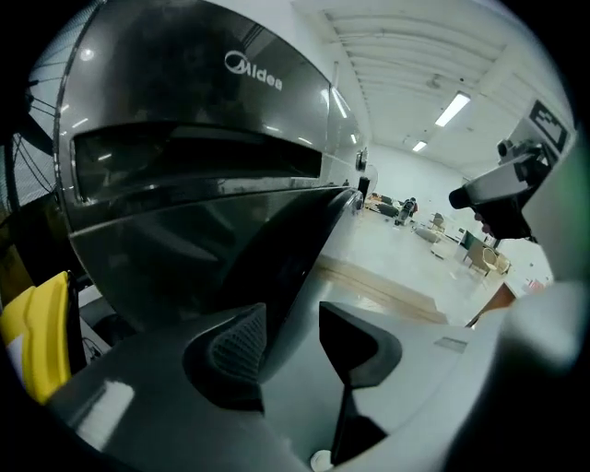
* **lens-to-spot at (395, 304) distance:** 102.5 centimetres
* **range to the spot at (288, 190):** 12.9 centimetres
* **the spot at (368, 277) z distance from camera:** 138.2 centimetres
* **the spot at (396, 206) depth:** 483.5 centimetres
